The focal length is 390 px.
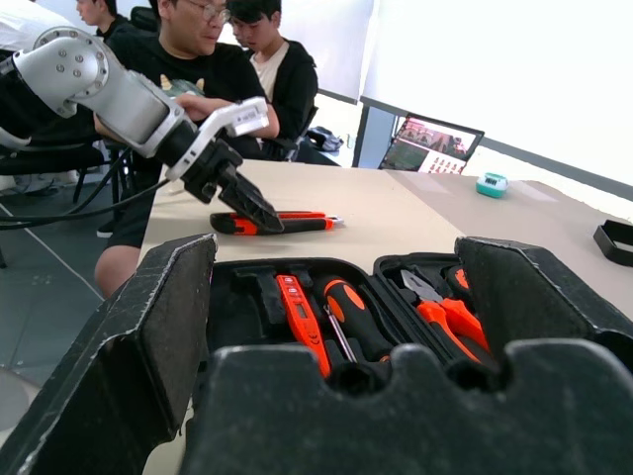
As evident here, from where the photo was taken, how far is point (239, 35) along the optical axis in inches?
46.43

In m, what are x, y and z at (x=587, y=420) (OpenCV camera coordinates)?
(0.030, 0.020, 0.042)

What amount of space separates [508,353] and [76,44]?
1.180ft

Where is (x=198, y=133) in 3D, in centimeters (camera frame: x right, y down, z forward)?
(-10.9, -9.5, 36.9)

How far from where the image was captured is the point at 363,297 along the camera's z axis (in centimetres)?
30.6

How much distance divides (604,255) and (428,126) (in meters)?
0.668

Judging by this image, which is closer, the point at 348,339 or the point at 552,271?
the point at 552,271

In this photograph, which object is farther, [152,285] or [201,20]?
[201,20]

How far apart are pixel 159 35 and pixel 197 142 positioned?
756 millimetres

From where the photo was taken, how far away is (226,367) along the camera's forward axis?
0.048m

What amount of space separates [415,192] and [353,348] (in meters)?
0.457

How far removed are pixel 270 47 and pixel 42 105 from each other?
1047 millimetres

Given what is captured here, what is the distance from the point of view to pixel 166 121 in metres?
0.350

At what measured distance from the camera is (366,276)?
1.042ft

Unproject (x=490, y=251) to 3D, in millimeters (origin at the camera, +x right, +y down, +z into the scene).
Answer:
(39, 4, 87)

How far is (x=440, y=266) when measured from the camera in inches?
14.24

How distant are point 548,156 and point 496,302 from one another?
1044 mm

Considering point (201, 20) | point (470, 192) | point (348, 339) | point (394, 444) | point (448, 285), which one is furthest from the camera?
point (201, 20)

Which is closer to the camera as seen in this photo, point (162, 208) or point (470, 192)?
point (162, 208)

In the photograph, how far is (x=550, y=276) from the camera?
0.068 m

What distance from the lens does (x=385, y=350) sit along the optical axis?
24.5 centimetres

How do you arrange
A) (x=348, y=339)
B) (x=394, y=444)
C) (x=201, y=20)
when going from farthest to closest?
1. (x=201, y=20)
2. (x=348, y=339)
3. (x=394, y=444)

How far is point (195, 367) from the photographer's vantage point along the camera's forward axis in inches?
3.16
